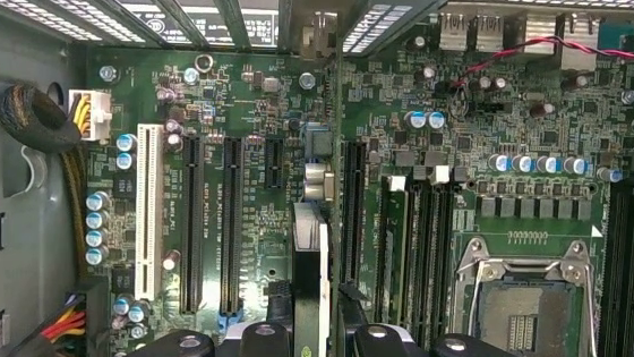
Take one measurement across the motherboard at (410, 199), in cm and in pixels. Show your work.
True size ≈ 27.2 cm
Endpoints: (89, 180), (608, 212)
Size in pixels = √((608 − 89)² + (212 − 180)²) = 520 px
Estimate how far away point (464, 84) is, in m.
0.23
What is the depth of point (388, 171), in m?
0.23
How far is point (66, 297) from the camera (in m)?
0.20
